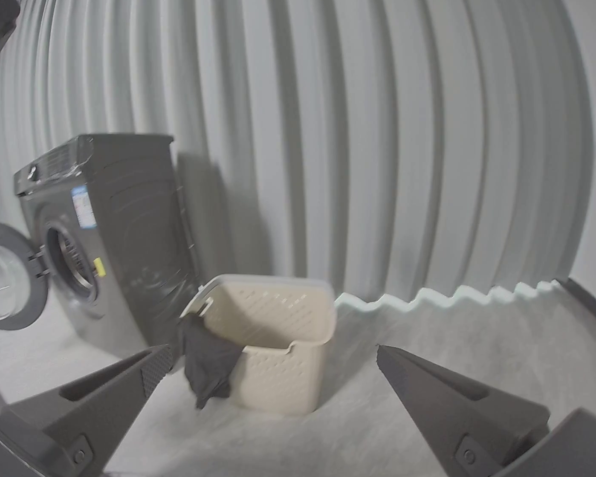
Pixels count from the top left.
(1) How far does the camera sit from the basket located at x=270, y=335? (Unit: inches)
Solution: The camera is 29.9 inches from the basket located at x=270, y=335.
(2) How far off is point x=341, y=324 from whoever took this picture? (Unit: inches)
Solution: Depth: 37.9 inches.
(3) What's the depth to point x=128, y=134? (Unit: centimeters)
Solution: About 50.8 centimeters from the camera.
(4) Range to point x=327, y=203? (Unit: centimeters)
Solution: The camera is 88.9 centimeters from point x=327, y=203.
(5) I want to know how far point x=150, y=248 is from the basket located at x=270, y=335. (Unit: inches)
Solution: Estimated: 20.4 inches.
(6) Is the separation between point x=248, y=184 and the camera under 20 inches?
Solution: nope
